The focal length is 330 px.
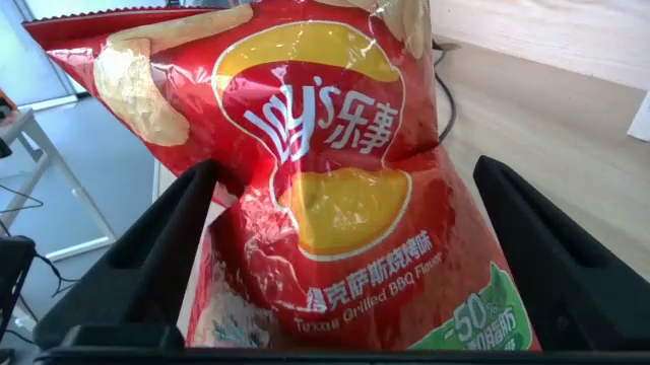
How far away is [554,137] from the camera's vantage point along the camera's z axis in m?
0.305

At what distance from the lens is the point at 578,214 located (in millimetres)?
224

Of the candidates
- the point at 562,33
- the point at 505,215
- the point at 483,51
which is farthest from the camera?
the point at 483,51

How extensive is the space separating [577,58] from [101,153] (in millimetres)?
2819

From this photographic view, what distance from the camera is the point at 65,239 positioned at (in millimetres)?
1688

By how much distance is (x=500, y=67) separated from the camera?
1.504ft

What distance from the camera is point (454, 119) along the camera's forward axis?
346 mm

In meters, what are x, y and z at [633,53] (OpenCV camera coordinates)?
(0.341, -0.142, 0.364)

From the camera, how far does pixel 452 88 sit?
16.29 inches

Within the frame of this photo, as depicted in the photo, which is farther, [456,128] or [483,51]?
[483,51]

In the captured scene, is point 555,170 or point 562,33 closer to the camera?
point 555,170

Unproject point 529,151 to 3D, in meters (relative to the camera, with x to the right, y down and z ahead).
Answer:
(0.180, -0.026, 0.289)

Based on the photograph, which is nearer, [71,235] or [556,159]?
[556,159]

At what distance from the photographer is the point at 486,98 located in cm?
38.3

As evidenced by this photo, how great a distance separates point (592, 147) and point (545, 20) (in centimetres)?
24.6

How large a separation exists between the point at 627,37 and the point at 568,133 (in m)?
0.167

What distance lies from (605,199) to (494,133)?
0.110 metres

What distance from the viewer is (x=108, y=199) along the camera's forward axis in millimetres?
1922

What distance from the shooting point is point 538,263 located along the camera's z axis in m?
0.086

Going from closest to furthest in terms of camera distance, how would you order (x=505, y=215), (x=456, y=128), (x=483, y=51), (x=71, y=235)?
1. (x=505, y=215)
2. (x=456, y=128)
3. (x=483, y=51)
4. (x=71, y=235)

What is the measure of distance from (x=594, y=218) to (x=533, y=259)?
0.596 ft

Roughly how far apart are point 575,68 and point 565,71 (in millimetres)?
11

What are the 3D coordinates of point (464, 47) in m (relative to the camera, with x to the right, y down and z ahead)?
(0.231, -0.223, 0.545)
